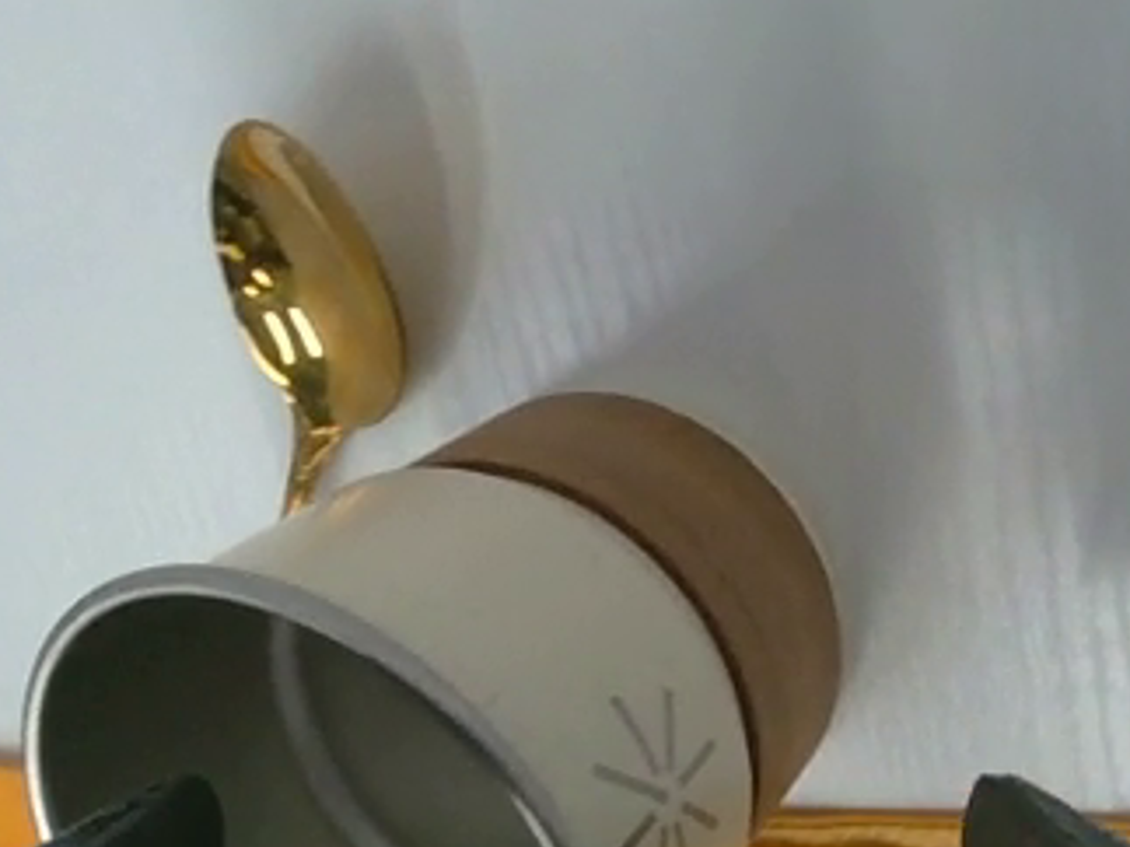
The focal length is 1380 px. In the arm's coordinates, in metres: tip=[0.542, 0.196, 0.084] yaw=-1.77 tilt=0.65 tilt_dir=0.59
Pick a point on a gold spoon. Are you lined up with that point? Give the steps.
Gold spoon: at (309, 285)
Spot straight below the gripper: (783, 609)
Gap right in the picture ≈ -0.066 m
Gap up in the picture ≈ 0.042 m
Picture right, in the arm's axes = (cos(yaw), sin(yaw)) = (cos(-1.77), sin(-1.77)) = (-0.198, -0.980)
Picture up, in the arm's axes = (-sin(yaw), cos(yaw)) = (0.980, -0.198)
Move = gap right × picture right + gap up × picture up = -0.066 × (-0.198, -0.980) + 0.042 × (0.980, -0.198) = (0.054, 0.056) m
Target = tip + move = (0.542, 0.196) + (0.054, 0.056) = (0.596, 0.252) m
Length of the move = √(0.054² + 0.056²) = 0.078 m
Lined up (within 0.02 m)? 0.078 ≥ 0.02, so no
